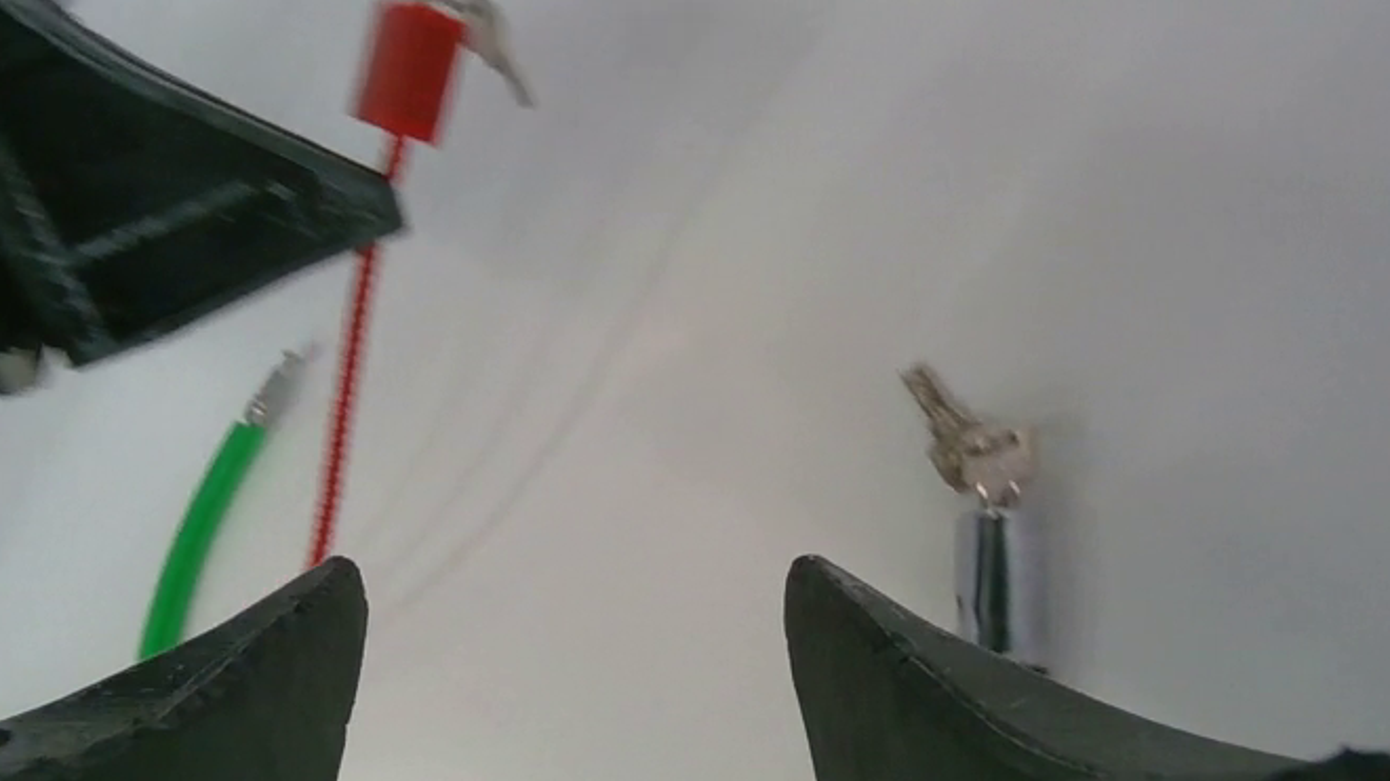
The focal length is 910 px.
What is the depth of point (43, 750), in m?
0.074
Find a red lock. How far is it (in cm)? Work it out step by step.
Pixel: (420, 34)
Edge pixels: (368, 59), (452, 81)
Apparent size = sqrt((452 - 368)^2 + (81 - 59)^2) = 87 px
Real size ≈ 2.1 cm
Depth = focal length * real size / apparent size = 910 * 2.1 / 87 = 22.0 cm
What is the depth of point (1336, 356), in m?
0.225
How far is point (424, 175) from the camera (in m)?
0.380
